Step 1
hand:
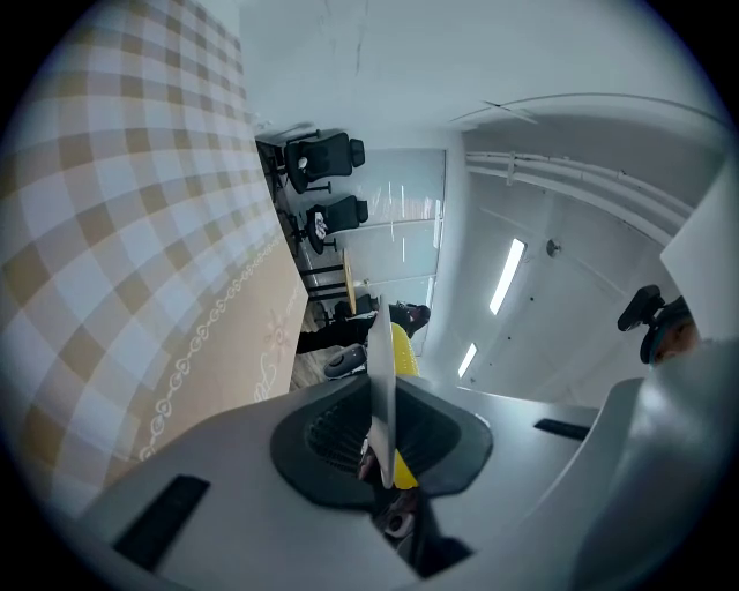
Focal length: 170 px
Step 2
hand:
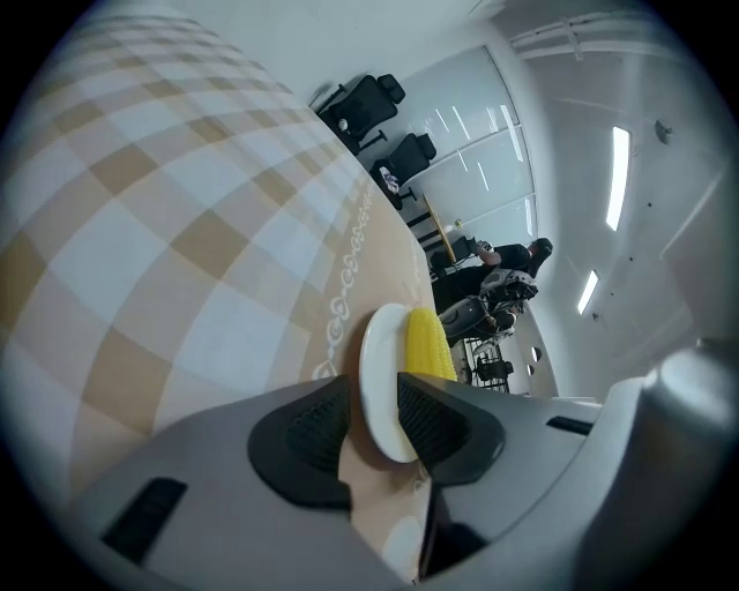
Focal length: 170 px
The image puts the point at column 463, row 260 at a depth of 9.8 feet.
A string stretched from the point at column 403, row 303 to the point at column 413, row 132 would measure 7.9 feet.
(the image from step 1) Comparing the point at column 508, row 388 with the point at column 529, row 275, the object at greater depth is the point at column 508, row 388.
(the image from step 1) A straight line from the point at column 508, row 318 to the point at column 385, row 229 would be 9.6 feet long.
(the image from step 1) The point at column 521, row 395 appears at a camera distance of 8.7 feet.
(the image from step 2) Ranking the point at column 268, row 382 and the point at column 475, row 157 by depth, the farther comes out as the point at column 475, row 157.
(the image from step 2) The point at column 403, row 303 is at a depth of 0.8 feet.
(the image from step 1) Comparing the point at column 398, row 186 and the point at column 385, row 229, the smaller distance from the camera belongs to the point at column 398, row 186.
